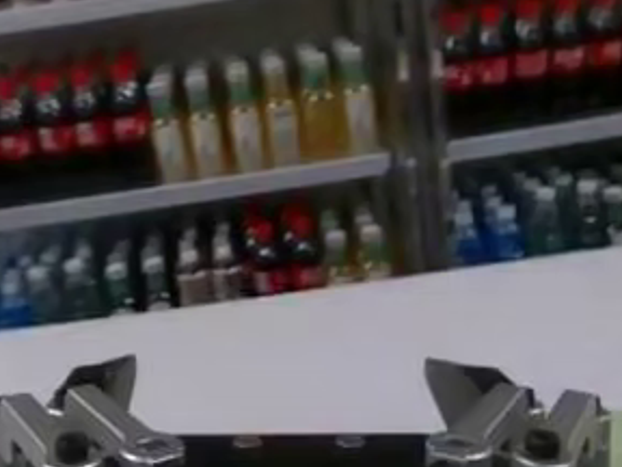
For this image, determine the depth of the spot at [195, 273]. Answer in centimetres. 137.6
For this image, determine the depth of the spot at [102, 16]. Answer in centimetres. 121.7
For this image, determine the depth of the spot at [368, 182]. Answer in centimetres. 156.2
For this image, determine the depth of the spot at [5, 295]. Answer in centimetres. 135.3
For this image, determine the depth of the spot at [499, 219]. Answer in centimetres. 143.3
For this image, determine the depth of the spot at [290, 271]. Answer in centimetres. 140.3
